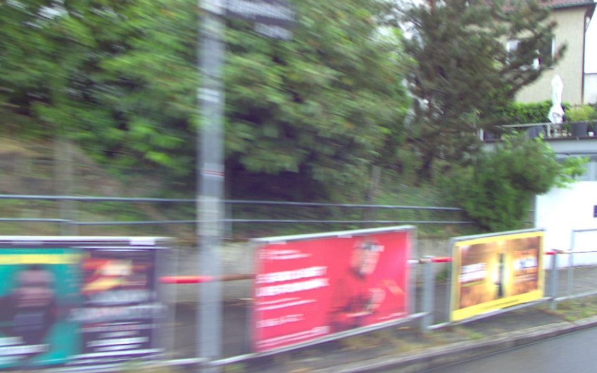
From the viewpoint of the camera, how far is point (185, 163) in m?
5.84

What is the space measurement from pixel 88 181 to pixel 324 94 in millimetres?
2803

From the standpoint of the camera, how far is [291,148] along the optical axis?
19.5 feet

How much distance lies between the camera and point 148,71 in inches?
217

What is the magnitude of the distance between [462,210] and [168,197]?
5.54 meters

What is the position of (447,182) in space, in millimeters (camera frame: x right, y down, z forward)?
(2564, -70, 9306)

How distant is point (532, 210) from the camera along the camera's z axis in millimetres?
10419

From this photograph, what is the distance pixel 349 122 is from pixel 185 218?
2166mm

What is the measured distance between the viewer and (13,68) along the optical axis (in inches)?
254

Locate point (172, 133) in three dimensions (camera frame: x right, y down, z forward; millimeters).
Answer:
(-1395, -561, 5803)

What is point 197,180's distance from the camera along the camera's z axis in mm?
6542

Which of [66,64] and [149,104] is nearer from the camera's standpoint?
[149,104]

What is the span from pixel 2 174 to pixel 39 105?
1.25 m

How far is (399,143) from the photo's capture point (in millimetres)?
9468

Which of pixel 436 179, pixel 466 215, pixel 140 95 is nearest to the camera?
pixel 140 95

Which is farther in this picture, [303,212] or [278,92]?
[303,212]

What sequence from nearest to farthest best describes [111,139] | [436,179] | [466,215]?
[111,139] → [466,215] → [436,179]

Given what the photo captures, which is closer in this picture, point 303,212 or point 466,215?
point 303,212

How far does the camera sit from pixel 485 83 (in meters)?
9.05

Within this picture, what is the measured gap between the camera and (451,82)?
9370mm

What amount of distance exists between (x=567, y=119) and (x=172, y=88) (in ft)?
49.6

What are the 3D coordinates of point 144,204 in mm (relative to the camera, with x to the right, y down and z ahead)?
(-1727, 192, 5827)

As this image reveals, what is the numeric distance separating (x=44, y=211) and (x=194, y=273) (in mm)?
1738
